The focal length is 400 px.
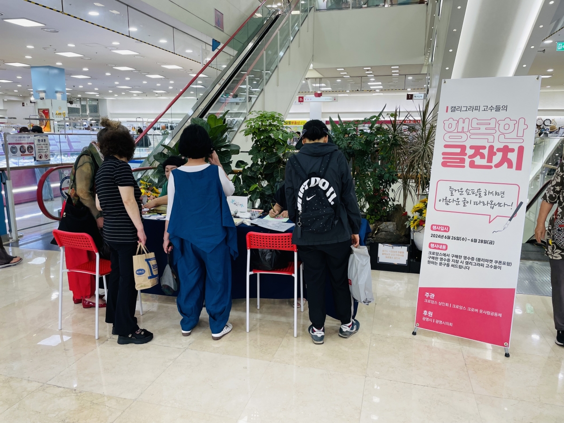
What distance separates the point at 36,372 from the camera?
2.56m

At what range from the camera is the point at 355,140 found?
4414 mm

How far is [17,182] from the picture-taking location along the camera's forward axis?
20.9 ft

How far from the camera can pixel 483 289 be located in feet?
8.94

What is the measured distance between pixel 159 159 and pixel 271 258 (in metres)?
1.89

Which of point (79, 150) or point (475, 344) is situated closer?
point (475, 344)

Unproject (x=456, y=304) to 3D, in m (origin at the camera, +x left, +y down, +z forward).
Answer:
(-1.25, 0.67, 2.84)

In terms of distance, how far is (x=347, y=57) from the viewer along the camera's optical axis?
10.8 metres

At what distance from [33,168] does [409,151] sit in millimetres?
5470

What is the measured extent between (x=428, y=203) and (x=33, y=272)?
164 inches

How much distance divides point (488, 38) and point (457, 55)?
110 centimetres

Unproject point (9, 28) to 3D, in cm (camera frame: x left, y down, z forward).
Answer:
(552, -371, 804)

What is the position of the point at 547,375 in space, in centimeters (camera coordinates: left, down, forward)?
(-169, 104, 253)

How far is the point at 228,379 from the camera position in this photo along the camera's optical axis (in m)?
2.47

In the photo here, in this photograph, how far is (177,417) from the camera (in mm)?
2141

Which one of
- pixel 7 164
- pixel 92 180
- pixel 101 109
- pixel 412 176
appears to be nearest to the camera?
pixel 92 180

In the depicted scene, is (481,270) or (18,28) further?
(18,28)

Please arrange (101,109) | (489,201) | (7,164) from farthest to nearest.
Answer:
1. (101,109)
2. (7,164)
3. (489,201)

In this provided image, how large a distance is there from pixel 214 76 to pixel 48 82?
9127 mm

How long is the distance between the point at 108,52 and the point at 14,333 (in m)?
9.46

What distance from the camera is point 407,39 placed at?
34.0ft

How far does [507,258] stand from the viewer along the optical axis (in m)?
2.63

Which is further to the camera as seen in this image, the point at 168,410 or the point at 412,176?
the point at 412,176
